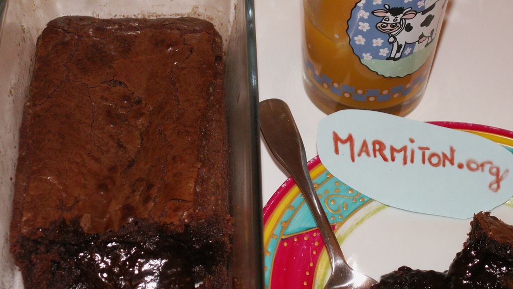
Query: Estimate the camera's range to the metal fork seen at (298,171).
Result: It's about 41.9 centimeters away.
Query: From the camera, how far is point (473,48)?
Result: Point (473,48) sits about 47.7 centimeters away.
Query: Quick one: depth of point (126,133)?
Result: Point (126,133) sits about 41.5 centimeters away.
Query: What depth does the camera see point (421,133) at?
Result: Looks like 43.6 centimeters.
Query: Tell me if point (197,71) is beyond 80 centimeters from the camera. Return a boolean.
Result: False
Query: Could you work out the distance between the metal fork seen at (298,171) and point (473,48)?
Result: Somewhere around 14.8 centimeters.
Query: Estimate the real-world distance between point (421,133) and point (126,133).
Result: Close to 16.6 centimeters.
